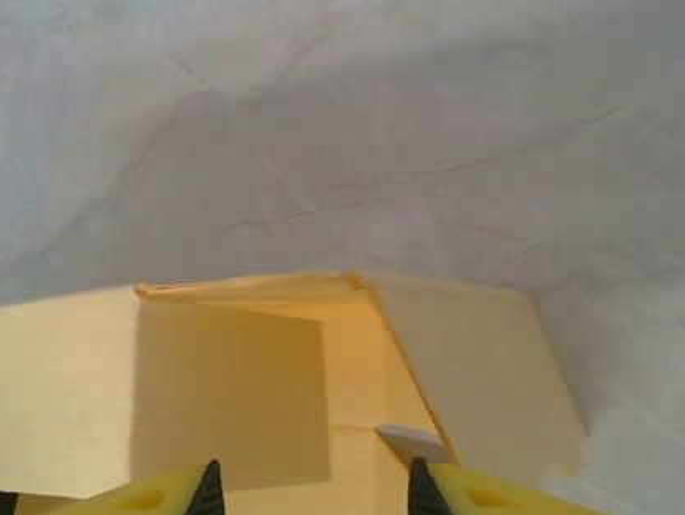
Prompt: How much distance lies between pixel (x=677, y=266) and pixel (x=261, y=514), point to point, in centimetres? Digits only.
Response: 14.5

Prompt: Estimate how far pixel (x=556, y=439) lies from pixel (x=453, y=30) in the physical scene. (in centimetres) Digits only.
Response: 12.3

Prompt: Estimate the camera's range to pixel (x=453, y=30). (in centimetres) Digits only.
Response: 20.3

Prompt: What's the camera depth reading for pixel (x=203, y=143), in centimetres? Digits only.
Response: 25.5

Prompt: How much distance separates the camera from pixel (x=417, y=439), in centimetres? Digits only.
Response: 19.0

